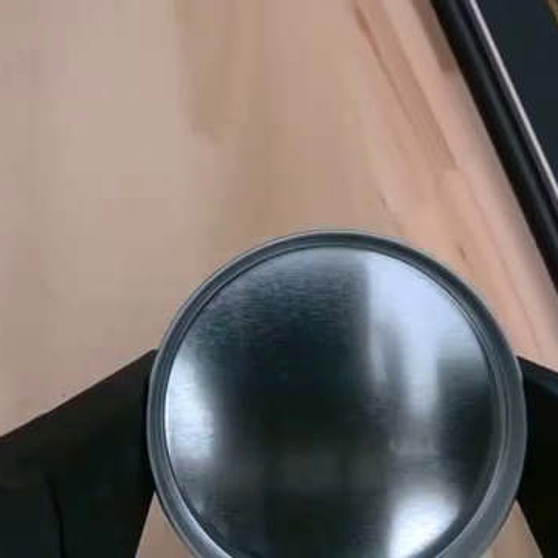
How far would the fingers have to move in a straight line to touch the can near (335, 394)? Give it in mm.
16 millimeters.

